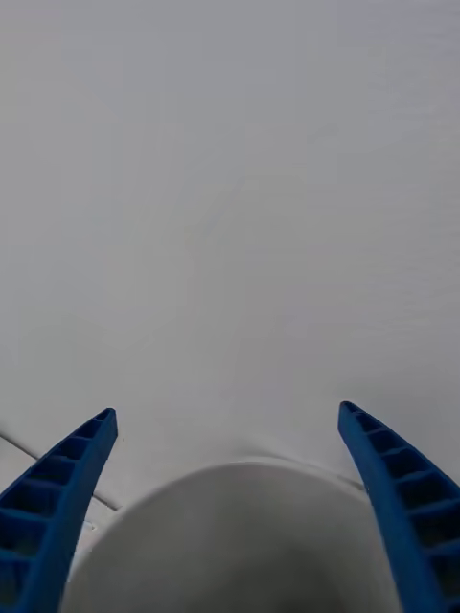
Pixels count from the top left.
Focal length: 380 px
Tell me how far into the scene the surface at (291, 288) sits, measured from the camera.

190 millimetres

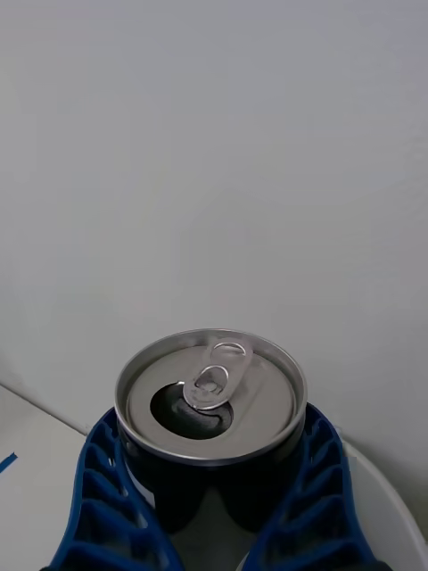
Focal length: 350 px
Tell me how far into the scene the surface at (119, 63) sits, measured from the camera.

213 millimetres

